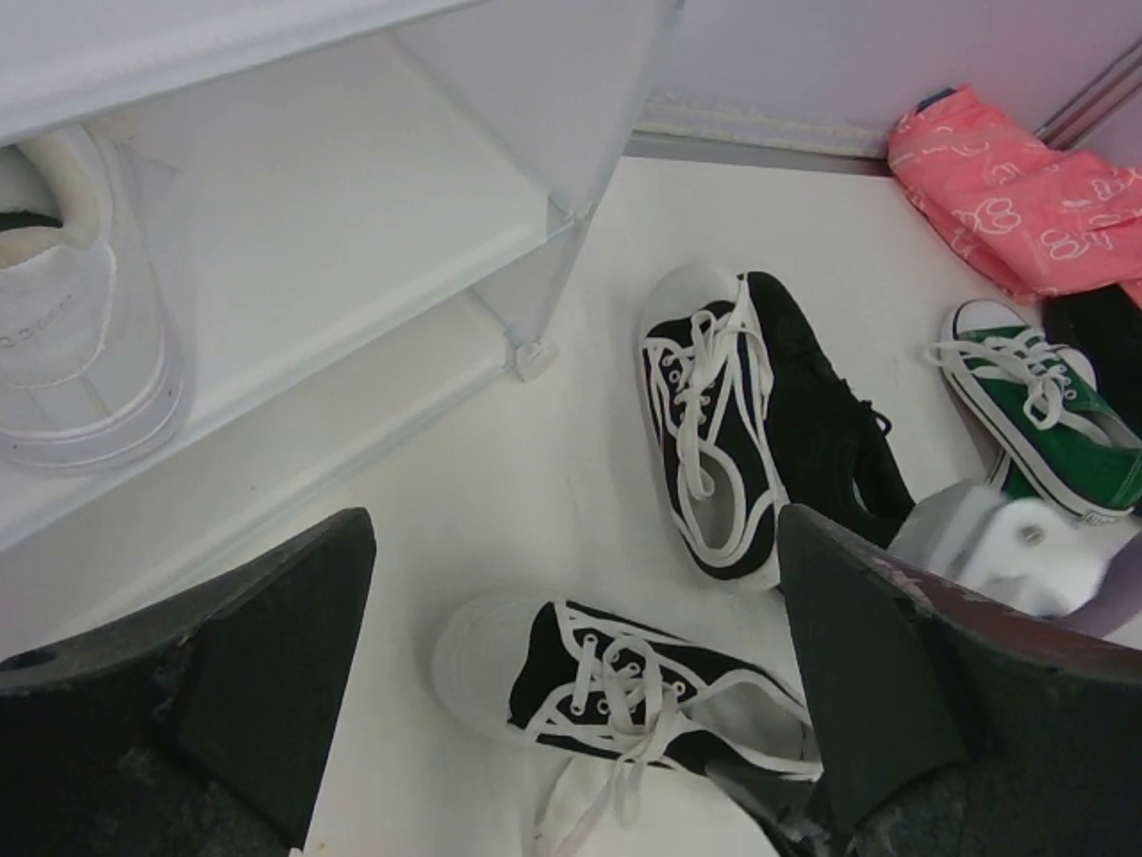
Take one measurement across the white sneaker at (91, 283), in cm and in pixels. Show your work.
Physical span ≈ 12.1 cm
Edges: (91, 138), (91, 468)
Span in the image = 468 − 138 = 330 px
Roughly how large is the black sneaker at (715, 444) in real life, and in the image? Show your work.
Physical span ≈ 23.3 cm
Edges: (688, 266), (737, 580)
Span in the image = √((737 − 688)² + (580 − 266)²) = 318 px
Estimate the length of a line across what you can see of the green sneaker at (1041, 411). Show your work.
Physical span ≈ 9.3 cm
Edges: (1003, 446), (1082, 376)
Span in the image = √((1082 − 1003)² + (446 − 376)²) = 106 px
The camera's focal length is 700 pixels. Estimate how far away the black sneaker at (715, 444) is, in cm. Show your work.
Depth = focal length × physical span ÷ span in the image = 700 × 23.3 ÷ 318 = 51.3 cm
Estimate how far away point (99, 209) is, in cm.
23.1
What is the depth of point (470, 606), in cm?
42.9
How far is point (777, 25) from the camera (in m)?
0.620
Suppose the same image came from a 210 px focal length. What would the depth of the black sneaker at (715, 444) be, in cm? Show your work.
Depth = focal length × physical span ÷ span in the image = 210 × 23.3 ÷ 318 = 15.4 cm
